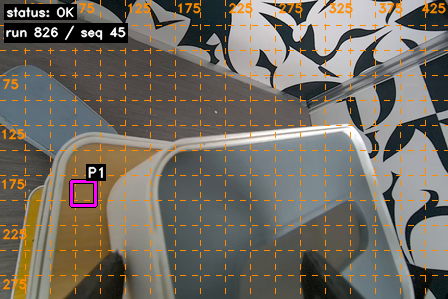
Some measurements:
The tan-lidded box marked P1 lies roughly 7.2 cm from the fingertips.
